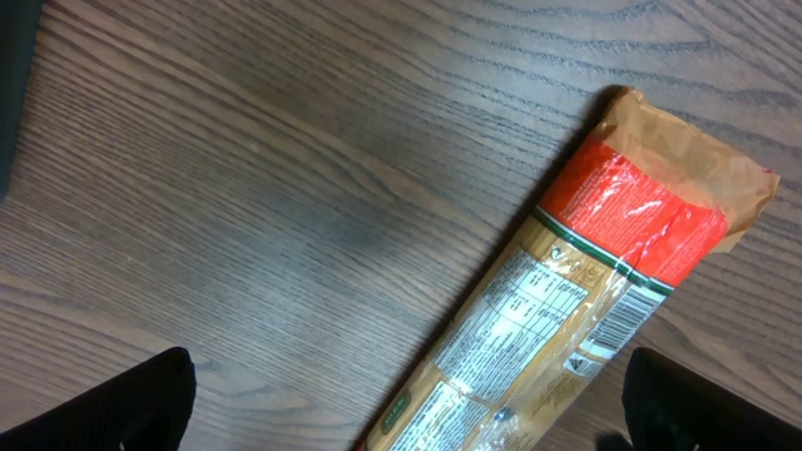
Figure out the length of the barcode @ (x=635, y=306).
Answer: 42 mm
